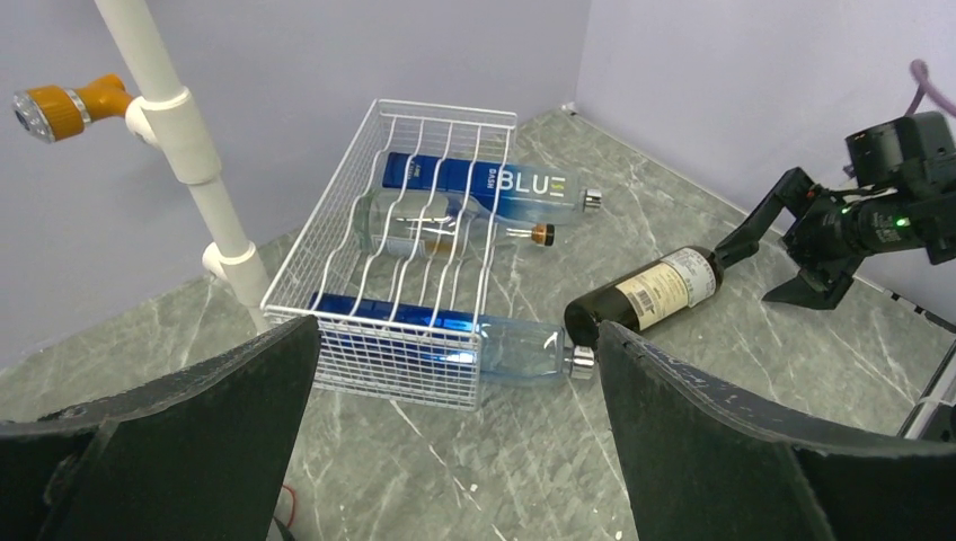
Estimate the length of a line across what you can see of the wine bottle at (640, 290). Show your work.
Physical span ≈ 6.4 cm
Endpoints: (631, 271), (655, 322)
Span in pixels = √((655 − 631)² + (322 − 271)²) = 56 px
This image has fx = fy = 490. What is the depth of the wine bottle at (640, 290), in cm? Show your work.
Distance from the camera = focal length × physical span ÷ span in pixels = 490 × 6.4 ÷ 56 = 56.0 cm
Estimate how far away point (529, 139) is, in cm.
87.8
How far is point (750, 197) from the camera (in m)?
0.791
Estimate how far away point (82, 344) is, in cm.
57.6
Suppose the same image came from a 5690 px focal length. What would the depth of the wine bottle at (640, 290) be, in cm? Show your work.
Distance from the camera = focal length × physical span ÷ span in pixels = 5690 × 6.4 ÷ 56 = 650.3 cm
